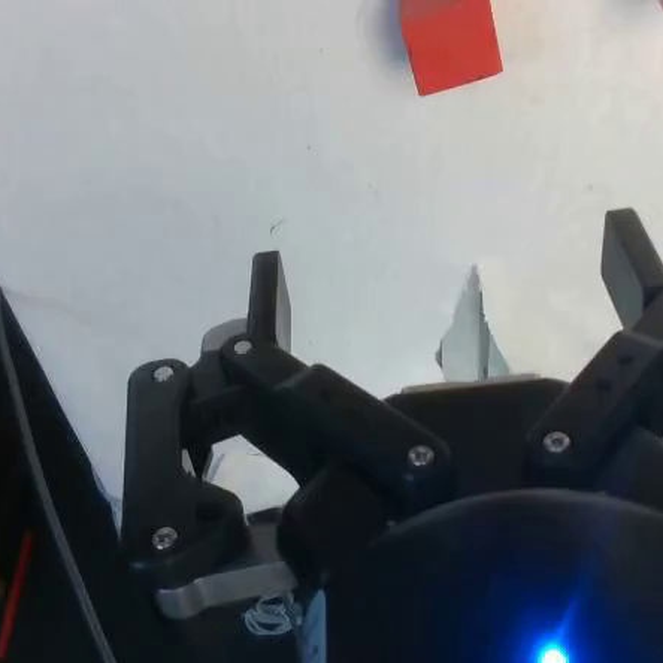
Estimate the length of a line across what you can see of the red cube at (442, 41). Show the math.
Actual size ≈ 5.0 cm
Endpoints: (407, 49), (496, 31)
Size in pixels = √((496 - 407)² + (49 - 31)²) = 91 px
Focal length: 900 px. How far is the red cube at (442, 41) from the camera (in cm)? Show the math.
Distance from the camera = focal length · actual size / size in pixels = 900 · 5.0 / 91 = 49.5 cm
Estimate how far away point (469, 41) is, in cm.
50.8
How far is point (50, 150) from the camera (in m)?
0.628
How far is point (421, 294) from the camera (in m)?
0.722
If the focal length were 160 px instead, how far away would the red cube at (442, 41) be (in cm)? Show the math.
Distance from the camera = focal length · actual size / size in pixels = 160 · 5.0 / 91 = 8.8 cm
